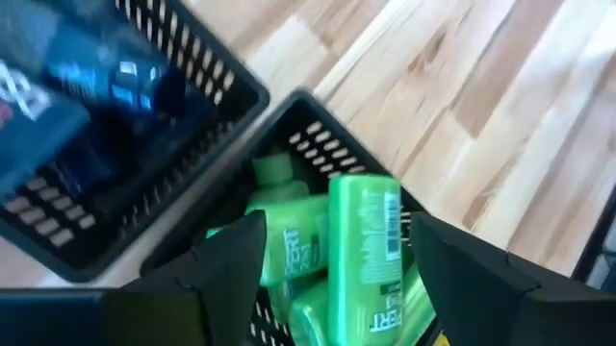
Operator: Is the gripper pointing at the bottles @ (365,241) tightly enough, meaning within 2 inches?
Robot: yes
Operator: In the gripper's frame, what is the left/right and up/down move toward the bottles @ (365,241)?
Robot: right by 0.6 inches / down by 0.9 inches
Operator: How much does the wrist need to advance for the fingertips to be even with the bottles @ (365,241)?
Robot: around 1.1 inches
